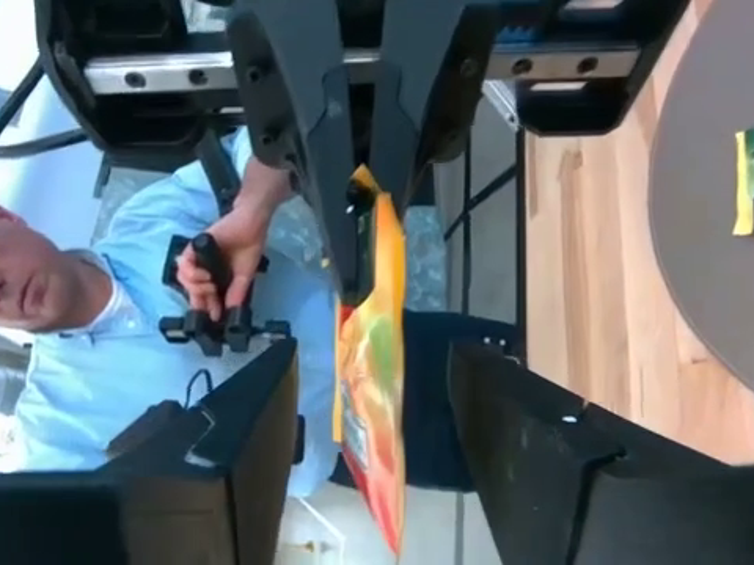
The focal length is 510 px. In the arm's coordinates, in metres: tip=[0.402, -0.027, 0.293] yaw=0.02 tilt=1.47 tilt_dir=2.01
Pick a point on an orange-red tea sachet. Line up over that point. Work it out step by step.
Orange-red tea sachet: pixel (369, 369)
Going straight down, the gripper lands at: (384, 369)
Offset right in the picture: about 0.003 m
Offset up in the picture: about -0.003 m
Picture right, in the arm's axes = (cos(yaw), sin(yaw)) = (cos(0.02), sin(0.02)) = (1.000, 0.020)
Picture up, in the arm's axes = (-sin(yaw), cos(yaw)) = (-0.020, 1.000)
Move = offset right * picture right + offset up * picture up = 0.003 * (1.000, 0.020) + (-0.003) * (-0.020, 1.000) = (0.003, -0.003) m
Goal = tip + move = (0.402, -0.027) + (0.003, -0.003) = (0.405, -0.030) m
Distance to move = sqrt(0.003^2 + (-0.003)^2) = 0.004 m
Lined up before moving (within 0.02 m)? 0.004 < 0.02, so yes
